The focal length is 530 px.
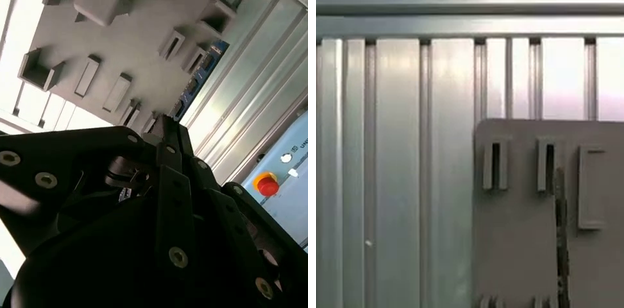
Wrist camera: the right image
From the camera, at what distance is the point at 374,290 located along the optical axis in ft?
1.255

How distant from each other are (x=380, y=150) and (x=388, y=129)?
1.6 centimetres

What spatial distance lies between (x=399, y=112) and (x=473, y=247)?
110mm

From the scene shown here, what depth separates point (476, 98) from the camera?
0.384 m

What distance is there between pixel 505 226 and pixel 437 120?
90 mm

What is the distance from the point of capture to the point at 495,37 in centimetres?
38.3

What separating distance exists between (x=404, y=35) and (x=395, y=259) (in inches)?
6.34

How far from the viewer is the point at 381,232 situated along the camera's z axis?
0.384 metres

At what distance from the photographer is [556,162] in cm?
35.8

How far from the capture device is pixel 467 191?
377mm

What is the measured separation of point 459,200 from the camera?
1.239 feet

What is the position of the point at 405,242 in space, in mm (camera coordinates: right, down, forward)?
(-45, 63, 381)

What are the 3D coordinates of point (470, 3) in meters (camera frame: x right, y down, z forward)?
(0.001, -0.107, 0.384)

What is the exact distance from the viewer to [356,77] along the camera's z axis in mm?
392

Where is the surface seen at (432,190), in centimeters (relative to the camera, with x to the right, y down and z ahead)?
(-2.6, 2.6, 38.1)

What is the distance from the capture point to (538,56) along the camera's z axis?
0.382 meters

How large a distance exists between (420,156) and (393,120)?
0.032 m

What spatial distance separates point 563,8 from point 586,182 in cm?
12.7
